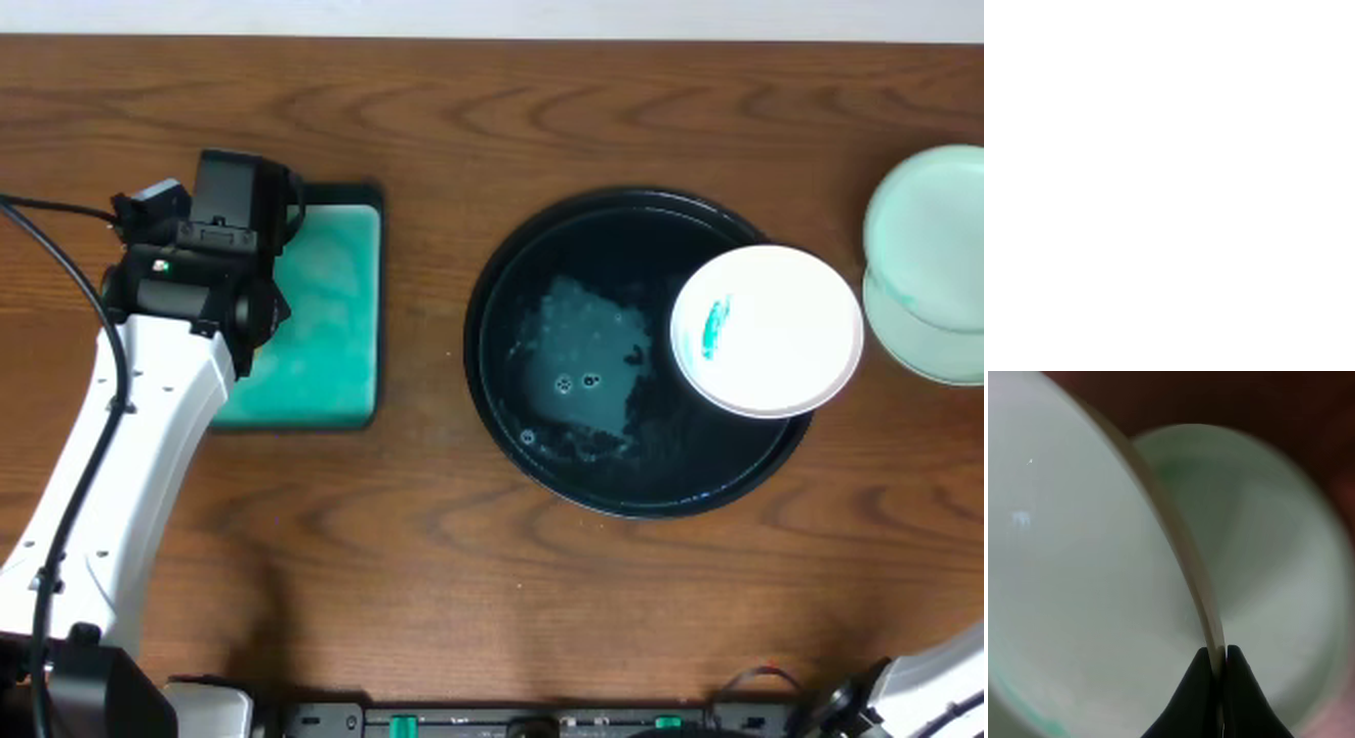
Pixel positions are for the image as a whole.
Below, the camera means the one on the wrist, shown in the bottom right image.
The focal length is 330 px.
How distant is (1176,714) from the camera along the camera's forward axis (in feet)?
0.206

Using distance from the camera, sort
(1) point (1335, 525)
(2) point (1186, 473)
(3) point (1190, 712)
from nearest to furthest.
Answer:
(3) point (1190, 712), (1) point (1335, 525), (2) point (1186, 473)

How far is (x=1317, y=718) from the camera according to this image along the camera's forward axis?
0.552 ft

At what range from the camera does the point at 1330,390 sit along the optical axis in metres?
0.146

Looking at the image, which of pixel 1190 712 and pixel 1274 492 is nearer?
pixel 1190 712

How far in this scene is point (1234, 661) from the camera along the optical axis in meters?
0.082

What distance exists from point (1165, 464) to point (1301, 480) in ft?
0.244

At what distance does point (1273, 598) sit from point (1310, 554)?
3.1 cm

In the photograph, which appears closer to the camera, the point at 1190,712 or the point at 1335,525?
the point at 1190,712

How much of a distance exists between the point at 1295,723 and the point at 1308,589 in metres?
0.075

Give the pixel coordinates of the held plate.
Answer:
(1045,576)

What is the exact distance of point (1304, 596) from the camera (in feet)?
0.533

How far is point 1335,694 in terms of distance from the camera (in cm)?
16.1

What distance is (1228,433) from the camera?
0.558 ft

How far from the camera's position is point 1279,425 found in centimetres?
16.2

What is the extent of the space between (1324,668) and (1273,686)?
0.030 metres

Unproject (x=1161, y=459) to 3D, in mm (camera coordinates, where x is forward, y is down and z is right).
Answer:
(186, -53, -5)

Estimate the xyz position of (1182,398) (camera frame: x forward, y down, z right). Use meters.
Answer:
(0.193, -0.091, 0.007)
